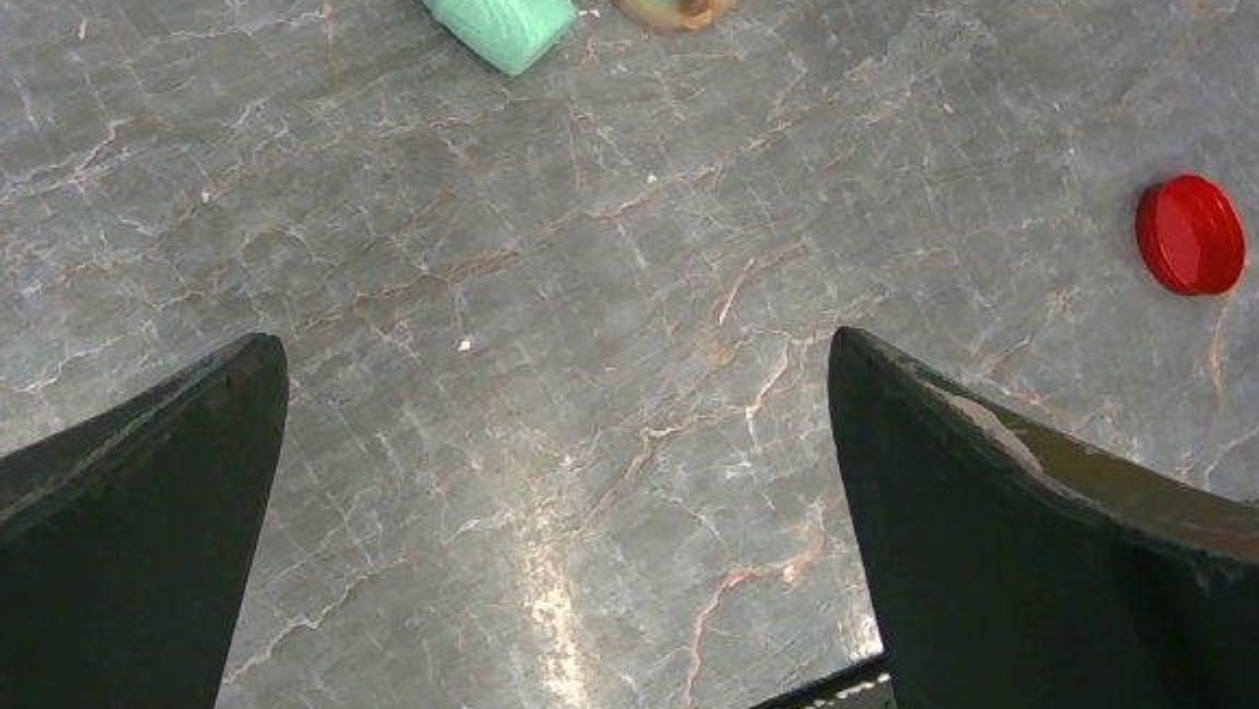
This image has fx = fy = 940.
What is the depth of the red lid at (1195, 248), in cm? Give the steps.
Actual span ≈ 6.3 cm
Opposite edges: (1163, 183), (1217, 292)
Span in pixels = √((1217 − 1163)² + (292 − 183)²) = 122 px
Depth = focal length × actual span ÷ span in pixels = 940 × 6.3 ÷ 122 = 48.5 cm
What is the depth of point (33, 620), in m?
0.078
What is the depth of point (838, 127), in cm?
43.2
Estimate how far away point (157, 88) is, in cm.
33.1
